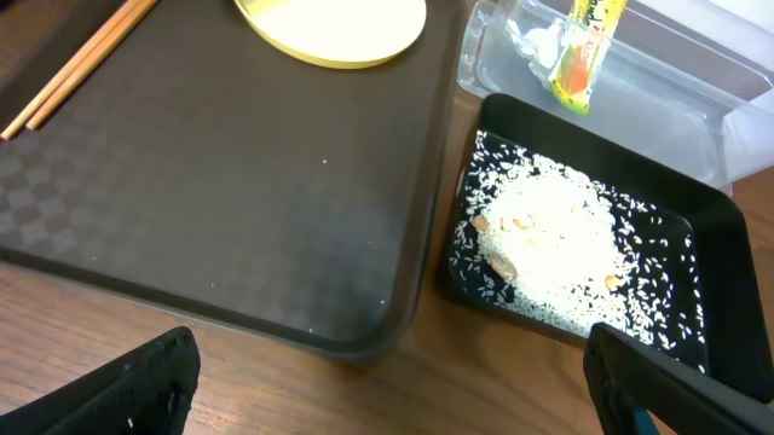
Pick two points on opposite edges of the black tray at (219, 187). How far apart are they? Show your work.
Real span ≈ 28.2 cm
Edges: (48, 122), (436, 184)
Apparent span = √((436 - 48)² + (184 - 122)²) = 393 px
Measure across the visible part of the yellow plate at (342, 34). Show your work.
Real span ≈ 14.4 cm
Edges: (260, 34), (419, 34)
Apparent span = 419 - 260 = 159 px
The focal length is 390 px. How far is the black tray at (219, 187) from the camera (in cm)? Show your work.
Distance from the camera = focal length × real span / apparent span = 390 × 28.2 / 393 = 28.0 cm
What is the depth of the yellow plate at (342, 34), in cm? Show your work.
Distance from the camera = focal length × real span / apparent span = 390 × 14.4 / 159 = 35.3 cm
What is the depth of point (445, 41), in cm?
40.3
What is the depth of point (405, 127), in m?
0.34
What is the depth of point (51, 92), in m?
0.27
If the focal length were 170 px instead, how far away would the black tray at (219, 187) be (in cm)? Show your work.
Distance from the camera = focal length × real span / apparent span = 170 × 28.2 / 393 = 12.2 cm
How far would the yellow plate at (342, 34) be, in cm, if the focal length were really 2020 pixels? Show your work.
Distance from the camera = focal length × real span / apparent span = 2020 × 14.4 / 159 = 182.9 cm
